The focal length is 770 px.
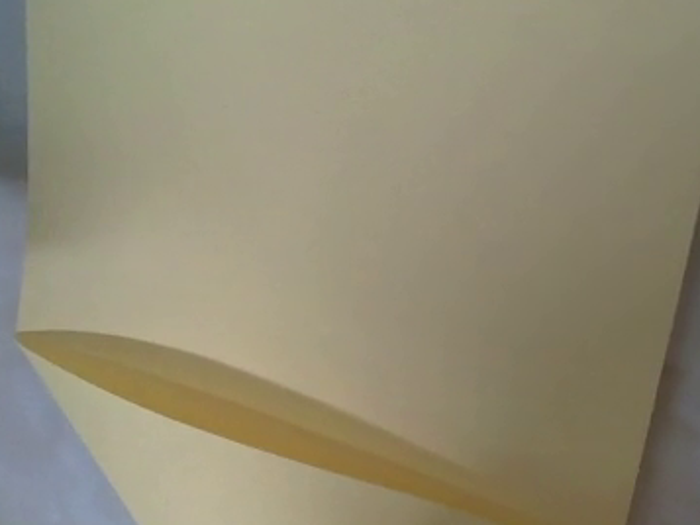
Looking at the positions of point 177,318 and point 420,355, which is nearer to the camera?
point 420,355

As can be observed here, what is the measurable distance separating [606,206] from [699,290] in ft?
0.045

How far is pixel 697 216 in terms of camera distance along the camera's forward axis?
8.0 cm

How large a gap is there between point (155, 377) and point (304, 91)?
0.054 meters

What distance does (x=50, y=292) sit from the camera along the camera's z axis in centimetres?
13.9

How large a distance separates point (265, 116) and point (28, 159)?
0.167 feet

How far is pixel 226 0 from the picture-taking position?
0.109m

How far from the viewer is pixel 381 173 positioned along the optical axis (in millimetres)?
100

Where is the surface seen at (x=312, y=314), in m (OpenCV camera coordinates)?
(-0.005, 0.007, 0.109)

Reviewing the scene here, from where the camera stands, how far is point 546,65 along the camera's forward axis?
0.284 feet

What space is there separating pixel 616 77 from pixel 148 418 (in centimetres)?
9.1

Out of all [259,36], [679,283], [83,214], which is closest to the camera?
[679,283]

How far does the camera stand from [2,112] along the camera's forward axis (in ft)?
0.455

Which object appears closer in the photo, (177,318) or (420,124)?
(420,124)

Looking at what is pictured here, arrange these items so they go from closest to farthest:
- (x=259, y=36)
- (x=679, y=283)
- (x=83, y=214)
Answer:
(x=679, y=283) → (x=259, y=36) → (x=83, y=214)

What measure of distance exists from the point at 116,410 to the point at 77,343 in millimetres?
13

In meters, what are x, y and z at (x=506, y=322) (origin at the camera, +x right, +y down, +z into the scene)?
(0.019, 0.007, 0.093)

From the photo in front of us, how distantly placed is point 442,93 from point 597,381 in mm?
39

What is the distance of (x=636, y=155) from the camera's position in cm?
8.2

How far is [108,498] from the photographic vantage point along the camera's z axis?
14.0 cm

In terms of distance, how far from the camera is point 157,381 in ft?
0.420

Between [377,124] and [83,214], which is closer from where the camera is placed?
[377,124]

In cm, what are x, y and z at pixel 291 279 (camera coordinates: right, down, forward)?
(-0.8, 0.3, 11.0)
